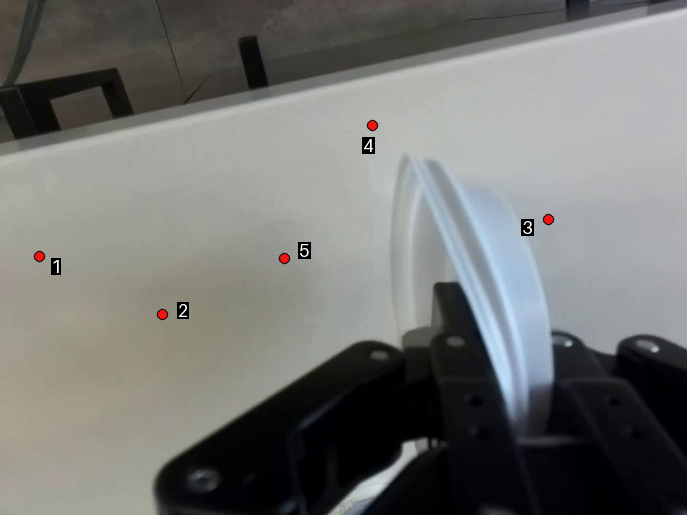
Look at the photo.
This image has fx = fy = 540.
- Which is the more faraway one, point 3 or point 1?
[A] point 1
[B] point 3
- B
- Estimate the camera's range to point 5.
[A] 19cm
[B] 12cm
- A
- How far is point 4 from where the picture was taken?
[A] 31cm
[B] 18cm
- B
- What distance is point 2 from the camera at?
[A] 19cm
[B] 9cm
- A
